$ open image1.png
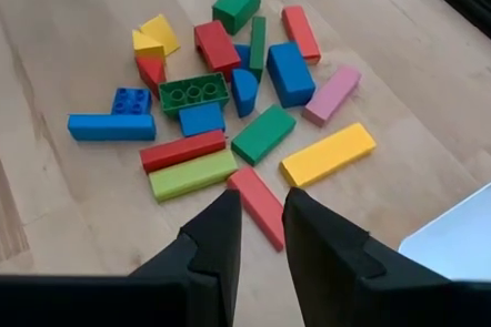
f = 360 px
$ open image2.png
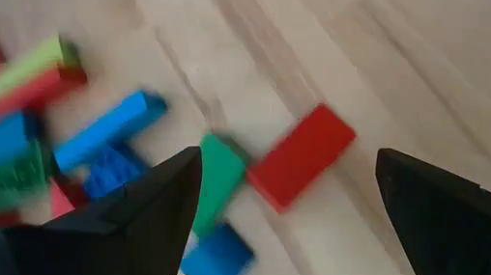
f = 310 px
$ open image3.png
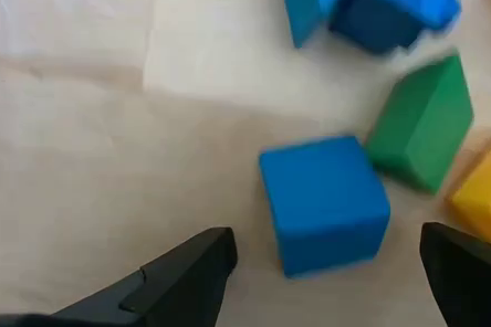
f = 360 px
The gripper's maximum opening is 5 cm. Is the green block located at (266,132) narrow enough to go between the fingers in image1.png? Yes.
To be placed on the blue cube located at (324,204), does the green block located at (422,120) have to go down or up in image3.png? Down.
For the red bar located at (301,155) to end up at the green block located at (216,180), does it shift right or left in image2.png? Left.
